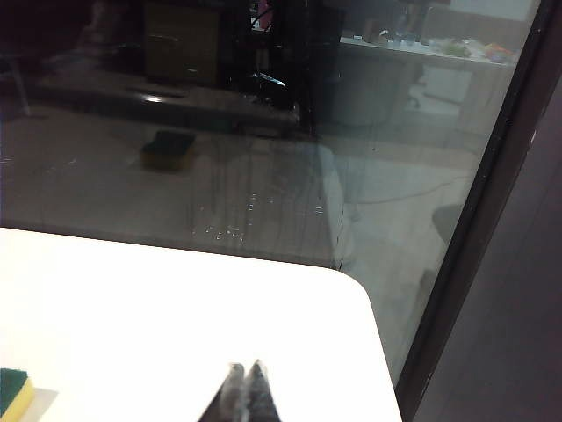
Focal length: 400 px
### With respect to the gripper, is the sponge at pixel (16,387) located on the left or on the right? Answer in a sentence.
Horizontally, the sponge at pixel (16,387) is offset from the gripper to the left.

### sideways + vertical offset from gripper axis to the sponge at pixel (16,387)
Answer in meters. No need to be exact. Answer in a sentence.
The alignment correction needed for the sponge at pixel (16,387) in the end effector's frame is 0.18m left and 0.17m down.

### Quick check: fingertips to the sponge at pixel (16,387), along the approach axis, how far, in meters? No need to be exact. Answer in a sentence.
For the fingertips to be even with the sponge at pixel (16,387), the arm must advance 0.10m.

